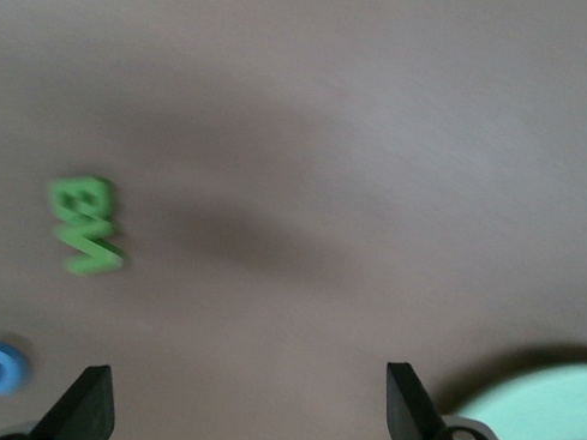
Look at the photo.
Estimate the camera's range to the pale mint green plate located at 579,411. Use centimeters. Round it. 28
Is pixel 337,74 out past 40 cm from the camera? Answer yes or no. no
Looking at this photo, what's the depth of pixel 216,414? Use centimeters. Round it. 30
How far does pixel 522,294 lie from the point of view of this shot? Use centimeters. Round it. 27
